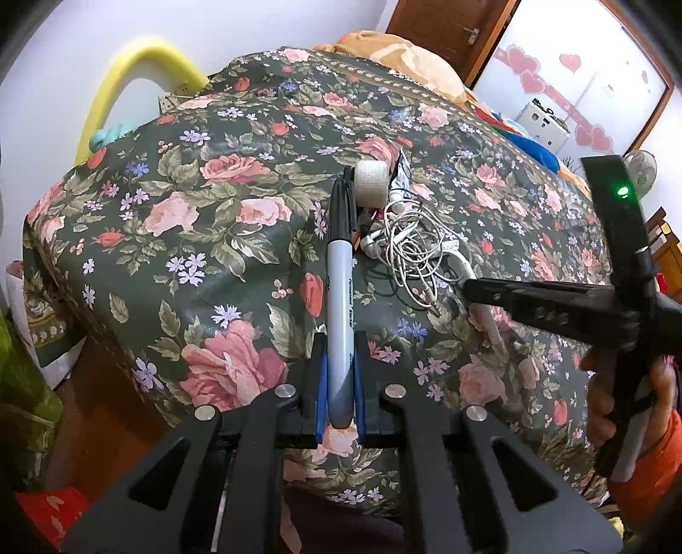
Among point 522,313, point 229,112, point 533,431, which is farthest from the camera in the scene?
point 229,112

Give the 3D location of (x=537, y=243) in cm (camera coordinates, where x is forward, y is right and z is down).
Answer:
(29.3, 27.7, -4.5)

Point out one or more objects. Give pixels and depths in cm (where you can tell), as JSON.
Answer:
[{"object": "floral cloth", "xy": [192, 221], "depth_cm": 14.5}, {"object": "yellow foam tube", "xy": [106, 86]}, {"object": "grey Sharpie marker", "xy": [339, 272], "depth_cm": 11.5}]

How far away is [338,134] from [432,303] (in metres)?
0.22

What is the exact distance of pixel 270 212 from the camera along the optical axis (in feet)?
0.51

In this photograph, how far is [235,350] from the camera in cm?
11.6

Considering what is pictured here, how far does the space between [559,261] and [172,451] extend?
0.45 metres

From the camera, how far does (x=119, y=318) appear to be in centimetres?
10.0

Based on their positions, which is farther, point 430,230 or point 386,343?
point 430,230

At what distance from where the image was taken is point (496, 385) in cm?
16.2

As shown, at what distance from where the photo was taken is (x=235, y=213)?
15.3cm

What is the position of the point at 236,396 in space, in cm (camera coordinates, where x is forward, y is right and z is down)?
(11.2, -5.2, 6.1)

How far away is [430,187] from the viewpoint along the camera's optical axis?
284mm

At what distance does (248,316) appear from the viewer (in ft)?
0.42

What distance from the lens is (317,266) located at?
0.18 metres

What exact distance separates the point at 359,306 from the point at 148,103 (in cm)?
98.8

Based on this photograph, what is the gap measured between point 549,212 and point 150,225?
1.808 feet

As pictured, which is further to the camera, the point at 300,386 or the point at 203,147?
the point at 203,147
